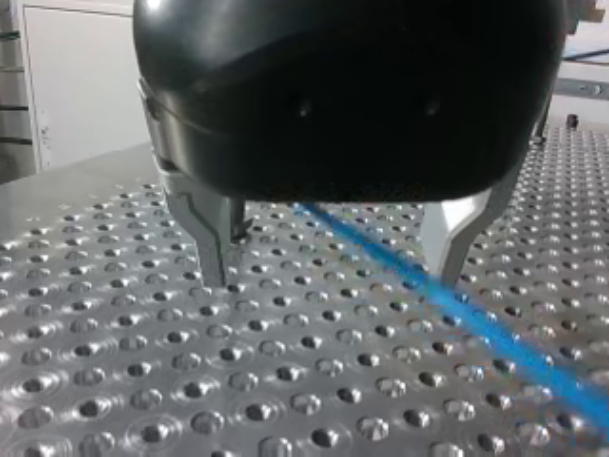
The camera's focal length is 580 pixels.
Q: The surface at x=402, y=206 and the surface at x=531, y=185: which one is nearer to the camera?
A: the surface at x=402, y=206
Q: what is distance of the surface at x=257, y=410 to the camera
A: 16.0 cm
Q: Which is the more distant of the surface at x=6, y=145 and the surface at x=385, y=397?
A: the surface at x=6, y=145
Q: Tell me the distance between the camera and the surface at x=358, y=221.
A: 30.1 cm
